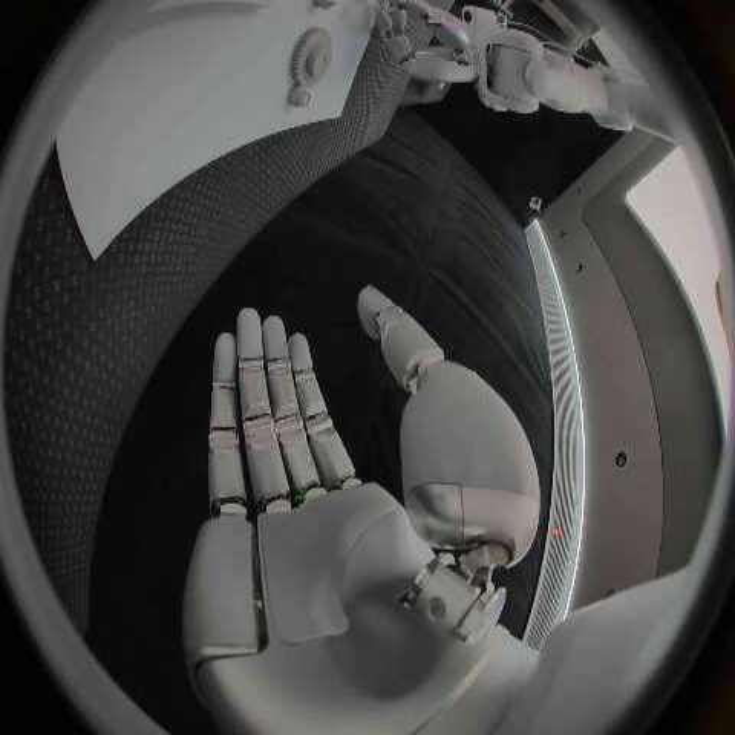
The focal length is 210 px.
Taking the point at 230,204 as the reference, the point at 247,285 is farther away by 7.6 cm.
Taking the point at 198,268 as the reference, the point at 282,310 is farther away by 9.2 cm.
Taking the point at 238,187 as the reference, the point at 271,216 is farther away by 11.2 cm.
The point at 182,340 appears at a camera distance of 19.8 cm.
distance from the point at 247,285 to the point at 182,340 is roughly 10.7 cm
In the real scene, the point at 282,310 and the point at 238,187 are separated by 14.4 cm, point to point.
